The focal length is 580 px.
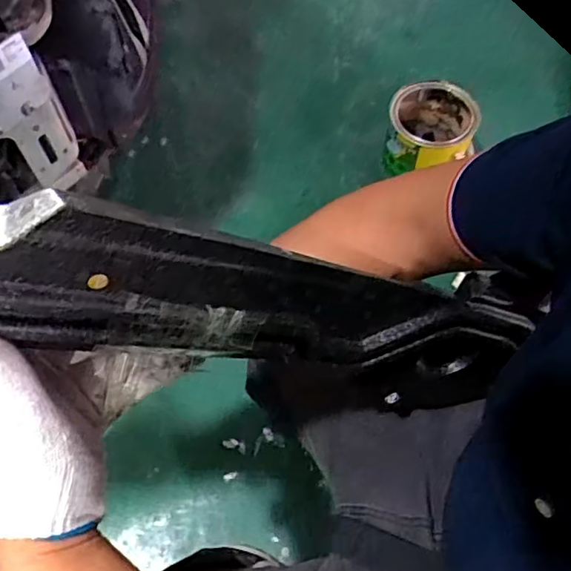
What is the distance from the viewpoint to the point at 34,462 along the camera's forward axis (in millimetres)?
312

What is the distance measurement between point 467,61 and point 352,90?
280 millimetres

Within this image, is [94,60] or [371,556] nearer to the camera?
[371,556]

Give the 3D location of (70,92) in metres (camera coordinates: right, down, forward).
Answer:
(-0.307, -0.276, 0.834)

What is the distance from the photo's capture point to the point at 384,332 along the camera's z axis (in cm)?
45.4

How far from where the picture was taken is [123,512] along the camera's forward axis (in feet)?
2.887

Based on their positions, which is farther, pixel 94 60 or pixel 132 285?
pixel 94 60

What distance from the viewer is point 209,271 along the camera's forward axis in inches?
13.43

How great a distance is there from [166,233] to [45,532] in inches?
6.84

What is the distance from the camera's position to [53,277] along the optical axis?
0.297m

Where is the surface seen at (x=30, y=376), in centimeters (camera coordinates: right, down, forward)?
(-13.5, 4.8, 30.9)

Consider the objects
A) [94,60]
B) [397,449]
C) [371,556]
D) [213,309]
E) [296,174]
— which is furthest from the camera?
[296,174]

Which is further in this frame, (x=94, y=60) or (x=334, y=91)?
(x=334, y=91)

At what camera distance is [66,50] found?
78.2 centimetres

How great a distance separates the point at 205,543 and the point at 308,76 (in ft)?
3.065

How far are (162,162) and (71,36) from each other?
0.387 metres

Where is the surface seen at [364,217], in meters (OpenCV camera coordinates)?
(0.064, -0.055, 0.471)

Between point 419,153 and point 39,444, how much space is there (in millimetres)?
874

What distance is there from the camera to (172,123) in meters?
1.214

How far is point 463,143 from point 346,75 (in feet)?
1.152

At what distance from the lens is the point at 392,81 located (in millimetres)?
1290

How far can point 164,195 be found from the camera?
1.146 m

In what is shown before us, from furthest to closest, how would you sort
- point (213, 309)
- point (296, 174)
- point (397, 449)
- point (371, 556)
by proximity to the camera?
point (296, 174), point (397, 449), point (371, 556), point (213, 309)
